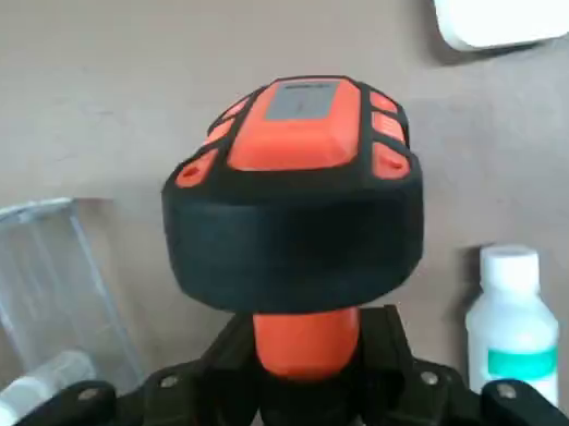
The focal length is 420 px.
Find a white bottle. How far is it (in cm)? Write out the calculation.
Pixel: (510, 325)
Edges: (467, 324), (557, 325)
Size in the image = √((557 - 467)² + (325 - 324)²) = 90 px
Real size ≈ 4.3 cm
Distance from the camera = focal length × real size / size in the image = 420 × 4.3 / 90 = 20.1 cm
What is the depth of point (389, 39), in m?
0.234
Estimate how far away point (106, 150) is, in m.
0.256
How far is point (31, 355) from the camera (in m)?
0.274
